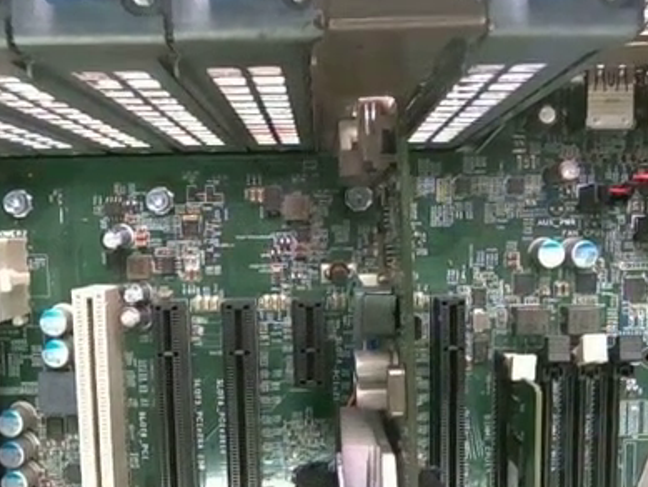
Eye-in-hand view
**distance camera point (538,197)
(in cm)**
19.5

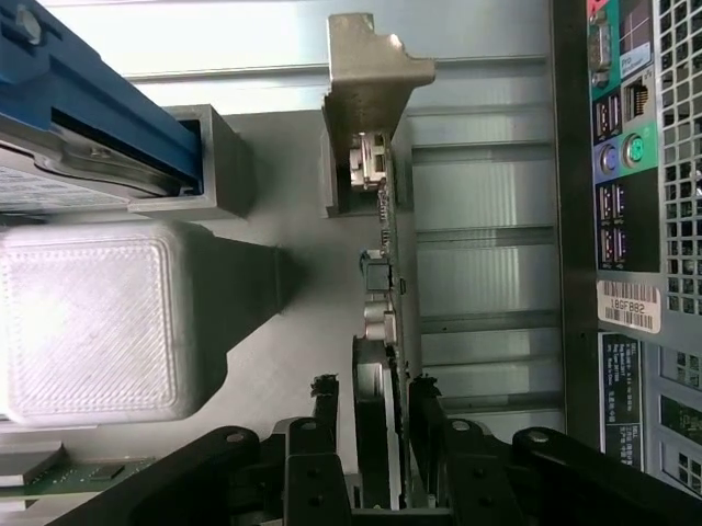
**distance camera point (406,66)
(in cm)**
7.6

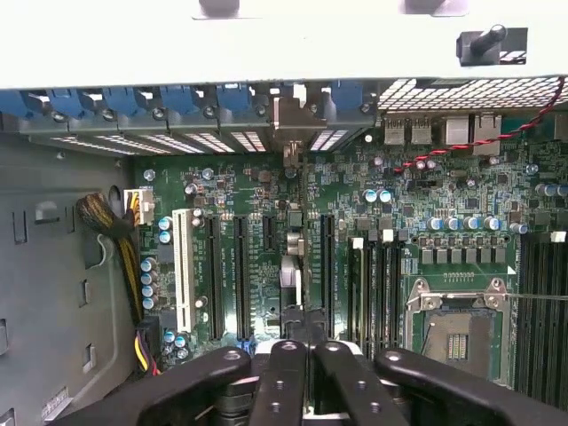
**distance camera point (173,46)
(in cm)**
9.5

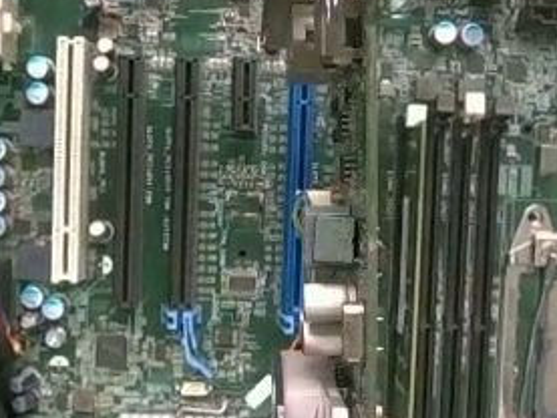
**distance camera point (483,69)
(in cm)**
29.0

